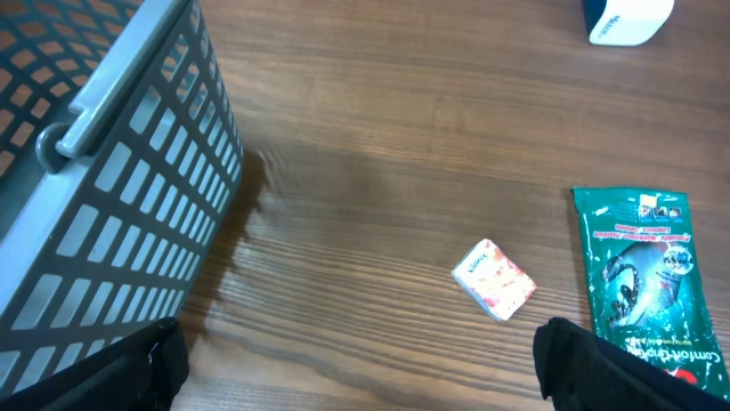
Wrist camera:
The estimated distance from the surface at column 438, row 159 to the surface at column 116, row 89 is 36.9 centimetres.
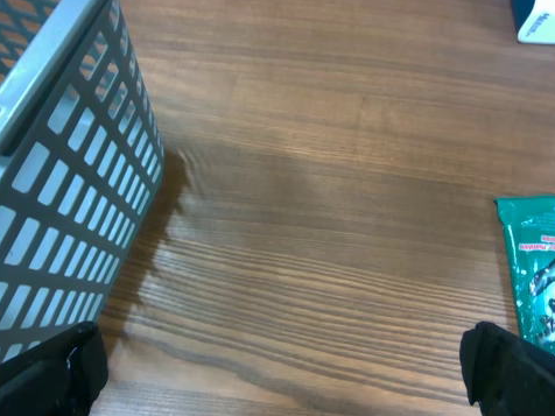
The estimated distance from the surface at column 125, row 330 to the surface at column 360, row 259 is 26.5 centimetres.
